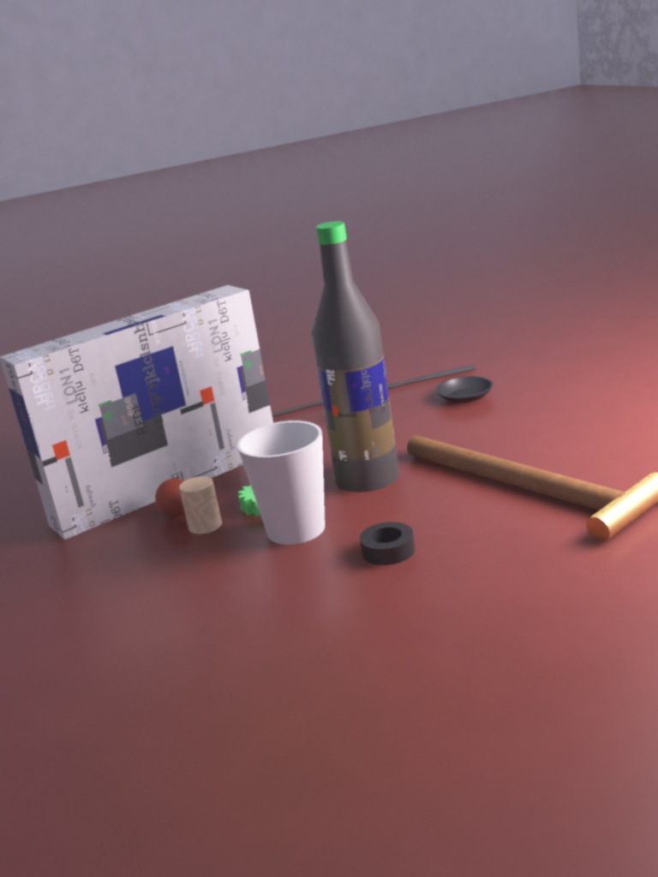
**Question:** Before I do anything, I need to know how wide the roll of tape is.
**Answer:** 5.3 cm.

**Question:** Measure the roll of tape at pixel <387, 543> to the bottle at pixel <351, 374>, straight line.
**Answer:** 20.1 cm.

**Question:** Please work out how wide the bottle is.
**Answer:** 7.3 cm.

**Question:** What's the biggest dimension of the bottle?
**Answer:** 30.5 cm.

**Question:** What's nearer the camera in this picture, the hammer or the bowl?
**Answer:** The hammer.

